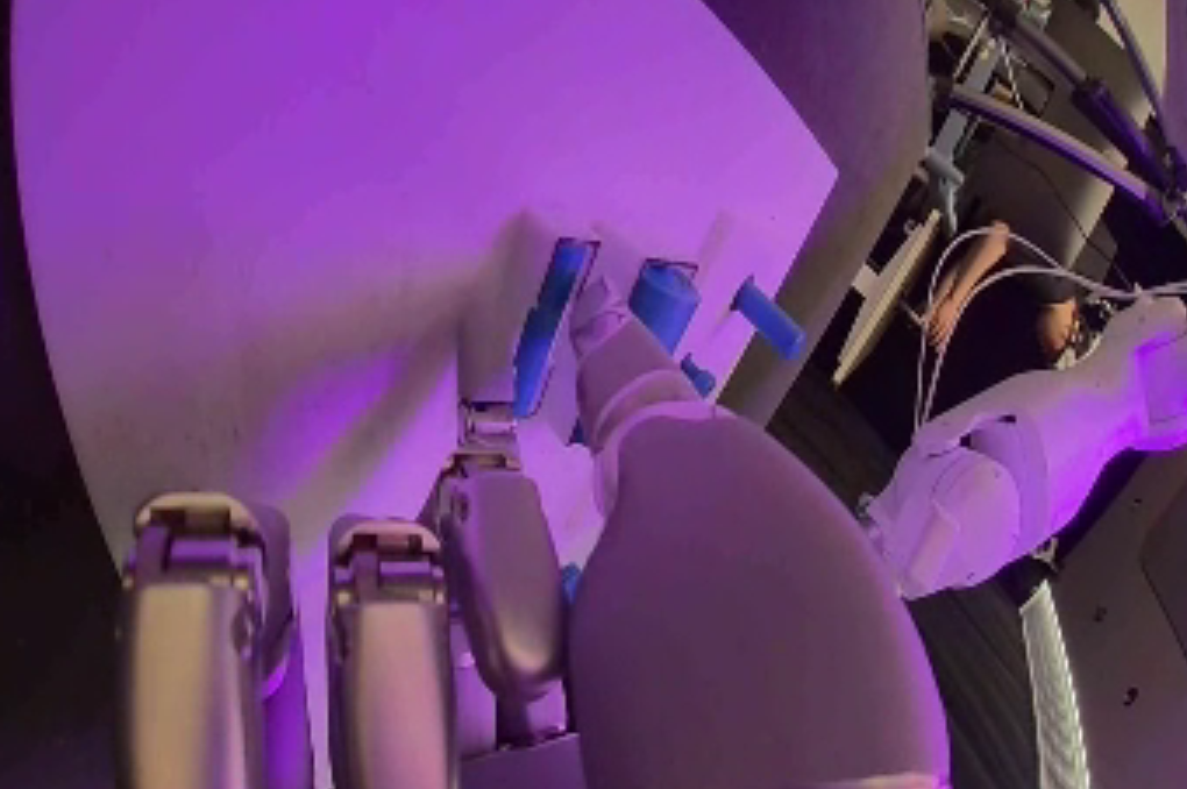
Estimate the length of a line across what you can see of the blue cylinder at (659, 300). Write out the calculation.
Real span ≈ 2.2 cm
Edge pixels: (632, 287), (691, 316)
Apparent span = √((691 − 632)² + (316 − 287)²) = 66 px
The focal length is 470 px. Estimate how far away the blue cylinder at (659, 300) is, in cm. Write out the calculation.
Distance from the camera = focal length × real span ÷ apparent span = 470 × 2.2 ÷ 66 = 15.7 cm
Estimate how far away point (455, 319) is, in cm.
12.5
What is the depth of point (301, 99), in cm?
6.5
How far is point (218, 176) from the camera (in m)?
0.062
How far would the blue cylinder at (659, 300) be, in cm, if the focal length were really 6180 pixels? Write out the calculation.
Distance from the camera = focal length × real span ÷ apparent span = 6180 × 2.2 ÷ 66 = 206.0 cm
